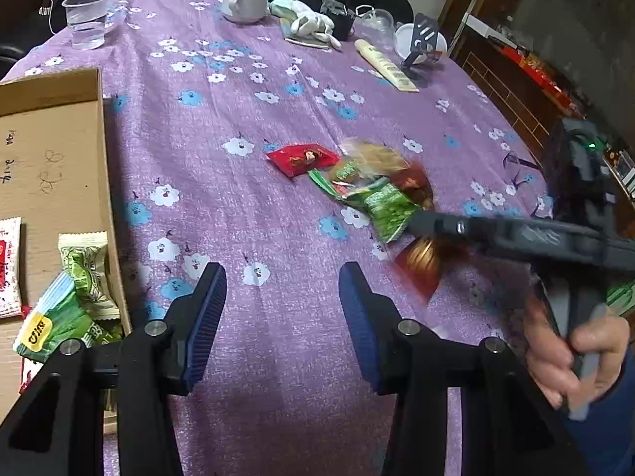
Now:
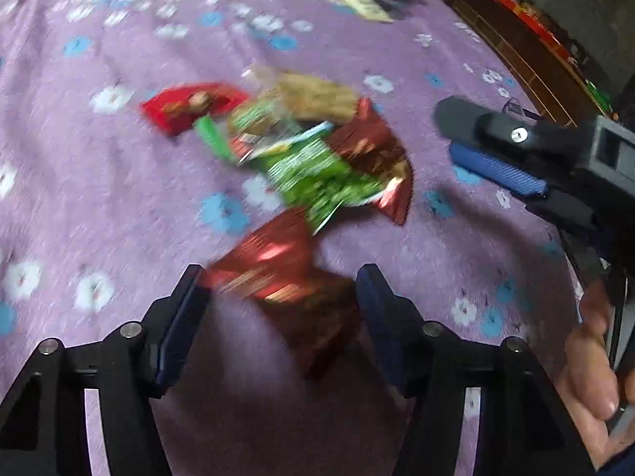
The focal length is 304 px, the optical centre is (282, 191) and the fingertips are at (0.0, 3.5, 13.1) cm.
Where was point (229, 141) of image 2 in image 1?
[333, 185]
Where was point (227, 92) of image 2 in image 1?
[327, 152]
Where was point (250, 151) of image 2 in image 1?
[347, 191]
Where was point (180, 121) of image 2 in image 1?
[299, 169]
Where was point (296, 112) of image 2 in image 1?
[370, 168]
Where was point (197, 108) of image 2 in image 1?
[309, 162]
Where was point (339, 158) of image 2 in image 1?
[402, 193]
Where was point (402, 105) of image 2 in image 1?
[429, 163]
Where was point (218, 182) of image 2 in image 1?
[326, 210]
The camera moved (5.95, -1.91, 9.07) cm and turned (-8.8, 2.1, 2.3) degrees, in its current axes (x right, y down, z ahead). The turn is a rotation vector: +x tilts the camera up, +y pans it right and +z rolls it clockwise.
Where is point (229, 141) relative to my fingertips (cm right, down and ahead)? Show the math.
Match in image 1: (333, 185)
Lens distortion: small
With the camera's turn undone = (333, 185) rotated by (8.8, -2.1, -2.3) degrees = (321, 136)
Disparity in x = 321 − 229 = 92 px
Pixels from centre = 321 − 282 = 39 px
Depth = (focal length × move right − pixels from centre × move ahead) ÷ disparity = (304 × 5.95 − 39 × 9.07) ÷ 92 = (1808.8 − 353.73) ÷ 92 = 1455.07 ÷ 92 = 15.8 cm
Right of the camera = (x − centre x) × depth ÷ focal length = (229 − 282) × 15.8 ÷ 304 = -2.8 cm
Down from the camera = (y − centre y) × depth ÷ focal length = (141 − 191) × 15.8 ÷ 304 = -2.6 cm
From the fingertips = (right, down, depth) − fingertips = (-2.8, -2.6, 15.8) − (0.0, 3.5, 13.1) = (-2.8, -6.1, 2.7) cm
Is that point where the fingertips would close? no
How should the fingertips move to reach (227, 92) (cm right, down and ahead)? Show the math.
Match in image 1: (327, 152)
Lens distortion: small
With the camera's turn undone = (327, 152) rotated by (8.8, -2.1, -2.3) degrees = (314, 102)
Disparity in x = 314 − 227 = 87 px
Pixels from centre = 314 − 282 = 32 px
Depth = (focal length × move right − pixels from centre × move ahead) ÷ disparity = (304 × 5.95 − 32 × 9.07) ÷ 87 = (1808.8 − 290.24) ÷ 87 = 1518.56 ÷ 87 = 17.5 cm
Right of the camera ≈ -3.3 cm
Down from the camera ≈ -6.0 cm
From the fingertips = (right, down, depth) − fingertips = (-3.3, -6.0, 17.5) − (0.0, 3.5, 13.1) = (-3.3, -9.5, 4.4) cm
Is that point where the fingertips would close? no
